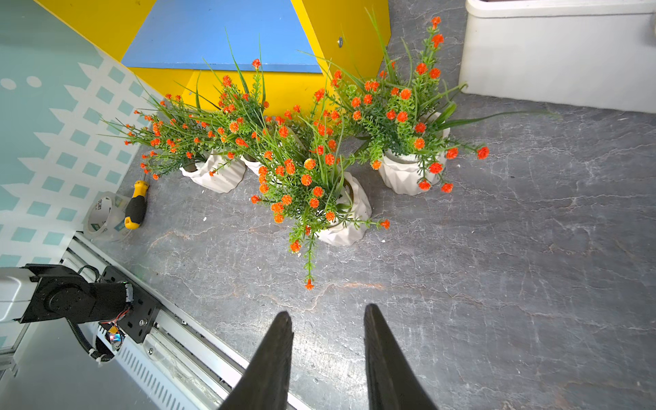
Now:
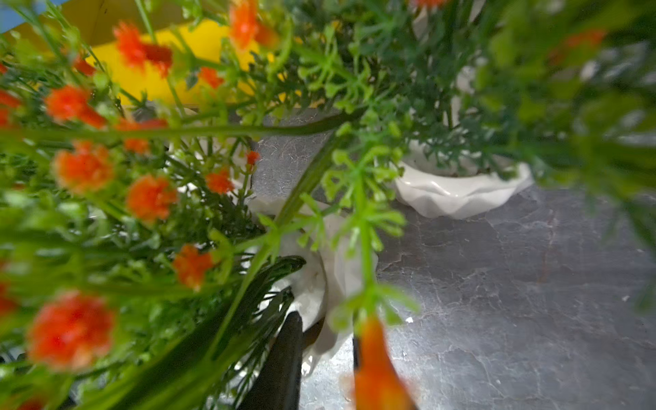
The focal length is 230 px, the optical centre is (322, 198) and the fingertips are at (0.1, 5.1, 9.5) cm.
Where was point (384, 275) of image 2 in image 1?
[374, 220]
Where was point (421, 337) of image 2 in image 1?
[387, 248]
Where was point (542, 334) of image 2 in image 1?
[440, 246]
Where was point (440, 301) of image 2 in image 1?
[398, 232]
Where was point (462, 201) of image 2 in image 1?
[406, 174]
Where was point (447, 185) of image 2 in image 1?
[400, 166]
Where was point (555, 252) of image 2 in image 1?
[450, 212]
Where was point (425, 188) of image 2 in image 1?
[393, 168]
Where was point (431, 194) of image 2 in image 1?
[396, 172]
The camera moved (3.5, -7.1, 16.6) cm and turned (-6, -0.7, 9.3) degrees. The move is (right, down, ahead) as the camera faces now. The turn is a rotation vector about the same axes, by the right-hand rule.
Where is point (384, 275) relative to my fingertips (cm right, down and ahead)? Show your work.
Same point in image 1: (374, 220)
Lens distortion: small
Without the rotation = (374, 220) rotated by (6, 0.7, -9.3) degrees = (378, 187)
Shift in y = 187 - 275 = -88 px
Pixels from centre = 187 - 198 = -11 px
Depth = (focal length · move down - pixels from centre · move ahead) / shift = (230 · (-7.1) - (-11) · 16.6) / (-88) = (-1633 - (-182.6)) / (-88) = -1450.4 / (-88) = 16.5 cm
Right of the camera ≈ 4.4 cm
Down from the camera ≈ 5.2 cm
Offset = (right, down, depth) - fingertips = (4.4, 5.2, 16.5) - (0.1, 5.1, 9.5) = (4.3, 0.1, 7.0) cm
If I closed now, would that point be between the fingertips? no
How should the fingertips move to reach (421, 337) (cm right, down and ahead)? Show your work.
Same point in image 1: (387, 248)
Lens distortion: small
Without the rotation = (387, 248) rotated by (6, 0.7, -9.3) degrees = (394, 212)
Shift in y = 212 - 337 = -125 px
Pixels from centre = 212 - 198 = 14 px
Depth = (focal length · move down - pixels from centre · move ahead) / shift = (230 · (-7.1) - 14 · 16.6) / (-125) = (-1633 - 232.4) / (-125) = -1865.4 / (-125) = 14.9 cm
Right of the camera ≈ 6.4 cm
Down from the camera ≈ 8.4 cm
Offset = (right, down, depth) - fingertips = (6.4, 8.4, 14.9) - (0.1, 5.1, 9.5) = (6.3, 3.3, 5.4) cm
If I closed now, would that point be between the fingertips? no
